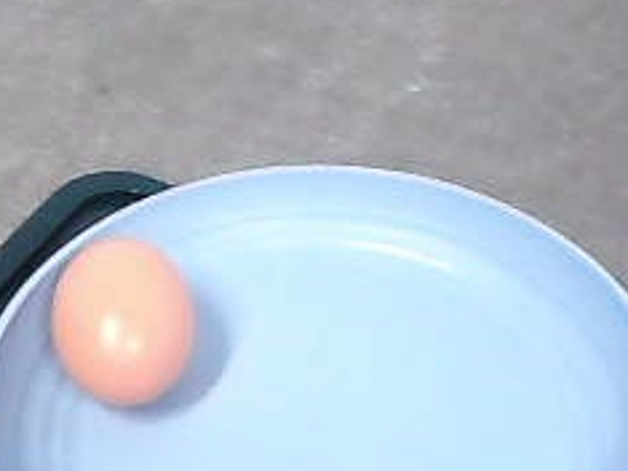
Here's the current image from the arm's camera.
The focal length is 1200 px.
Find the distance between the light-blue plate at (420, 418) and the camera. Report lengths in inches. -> Looks like 14.3 inches.
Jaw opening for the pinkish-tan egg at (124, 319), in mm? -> The pinkish-tan egg at (124, 319): about 41 millimeters.
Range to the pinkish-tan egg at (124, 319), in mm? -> The camera is 346 millimeters from the pinkish-tan egg at (124, 319).
